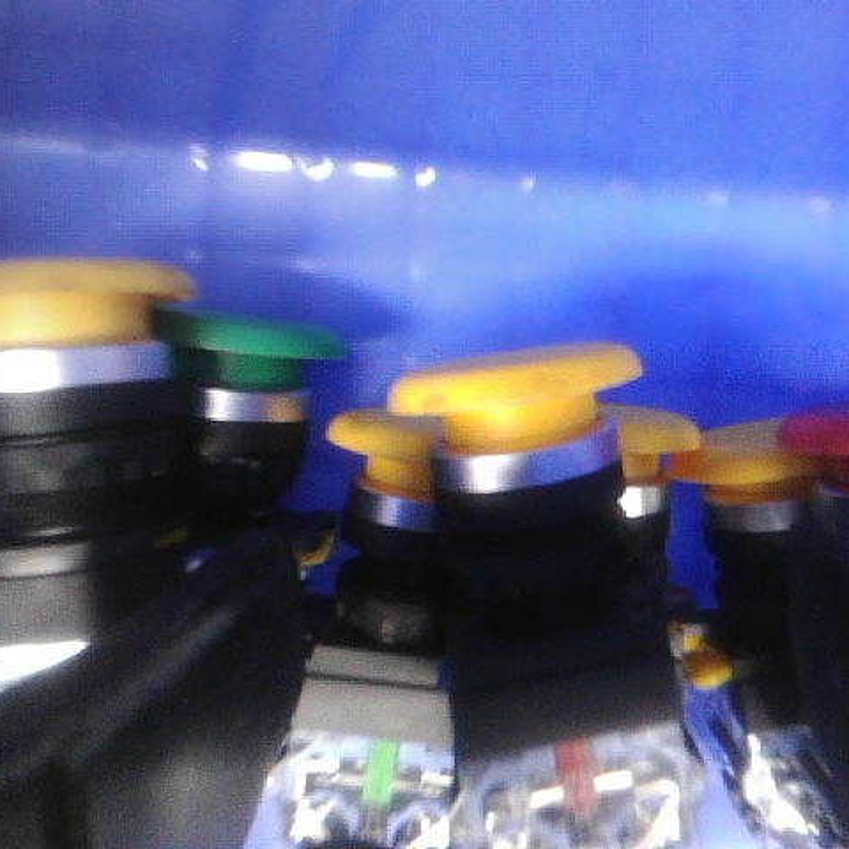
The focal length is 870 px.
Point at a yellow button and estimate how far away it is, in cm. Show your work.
Pixel: (32, 301)
Edges: (85, 260), (85, 344)
Size in the image = 344 − 260 = 84 px
Physical size ≈ 1.2 cm
Depth = focal length × physical size / size in the image = 870 × 1.2 / 84 = 12.4 cm
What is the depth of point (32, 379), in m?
0.122
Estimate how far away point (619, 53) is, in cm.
18.6
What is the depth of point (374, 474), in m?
0.156
